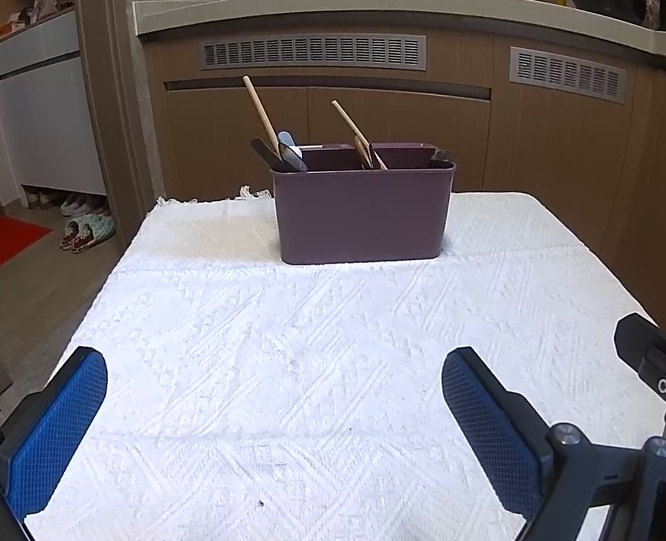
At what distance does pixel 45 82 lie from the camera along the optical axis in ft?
4.269

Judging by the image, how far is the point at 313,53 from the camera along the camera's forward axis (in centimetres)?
84.9

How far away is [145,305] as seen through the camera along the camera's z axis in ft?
1.202

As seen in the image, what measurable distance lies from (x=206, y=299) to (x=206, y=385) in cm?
11.1

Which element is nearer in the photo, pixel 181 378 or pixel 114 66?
pixel 181 378

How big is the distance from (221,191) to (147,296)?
83.5 cm

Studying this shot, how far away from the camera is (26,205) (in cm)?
180.8

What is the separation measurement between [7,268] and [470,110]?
1803 mm

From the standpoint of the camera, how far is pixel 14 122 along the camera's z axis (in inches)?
59.23

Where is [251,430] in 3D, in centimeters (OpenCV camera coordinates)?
(-5.3, 11.3, 25.7)

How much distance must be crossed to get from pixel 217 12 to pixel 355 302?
2.820ft

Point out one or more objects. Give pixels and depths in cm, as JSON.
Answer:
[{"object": "purple utensil caddy", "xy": [363, 212], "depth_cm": 40.0}, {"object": "white textured cloth", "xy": [310, 376], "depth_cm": 30.2}, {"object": "kitchen counter", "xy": [406, 8], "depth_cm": 71.1}]

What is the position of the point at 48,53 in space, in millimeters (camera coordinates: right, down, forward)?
(-1218, -937, 1210)

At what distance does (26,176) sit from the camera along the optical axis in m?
1.706

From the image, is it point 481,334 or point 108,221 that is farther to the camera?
point 108,221

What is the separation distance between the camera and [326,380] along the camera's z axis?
29.9 cm

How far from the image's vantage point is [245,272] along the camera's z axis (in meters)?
0.417

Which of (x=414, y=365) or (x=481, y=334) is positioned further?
(x=481, y=334)
